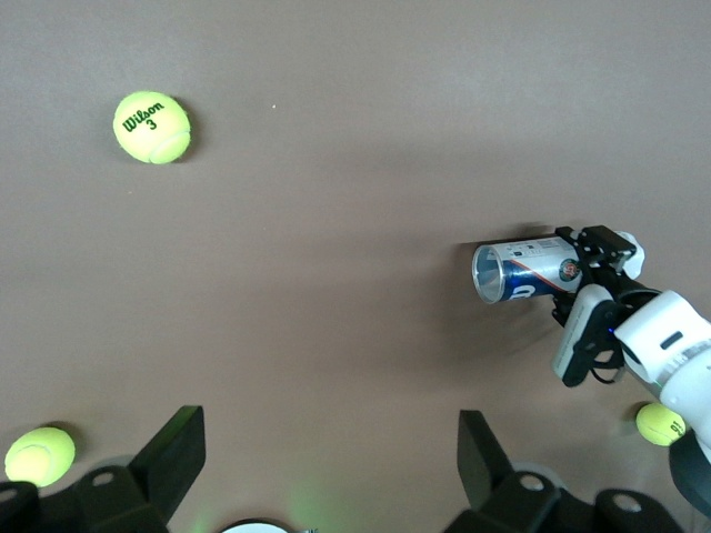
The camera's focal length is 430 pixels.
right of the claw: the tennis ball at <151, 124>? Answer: No.
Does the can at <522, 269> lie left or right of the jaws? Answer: Right.
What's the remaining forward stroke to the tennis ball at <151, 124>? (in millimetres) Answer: 248 mm.
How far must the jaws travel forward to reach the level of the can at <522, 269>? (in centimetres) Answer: 35.6 cm.
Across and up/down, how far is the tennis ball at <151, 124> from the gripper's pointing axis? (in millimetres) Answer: Left by 182 mm and up by 177 mm.
